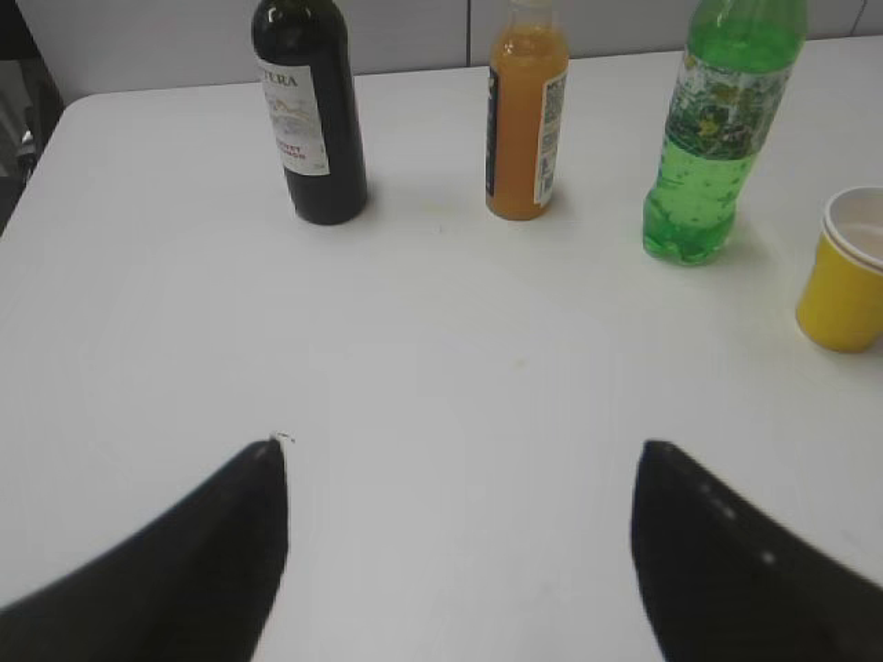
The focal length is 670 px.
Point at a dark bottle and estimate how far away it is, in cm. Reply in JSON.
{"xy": [311, 113], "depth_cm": 44.2}
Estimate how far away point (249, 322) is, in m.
0.448
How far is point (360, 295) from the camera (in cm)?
46.4
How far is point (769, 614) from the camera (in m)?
0.074
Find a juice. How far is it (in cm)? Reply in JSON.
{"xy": [524, 116], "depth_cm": 44.5}
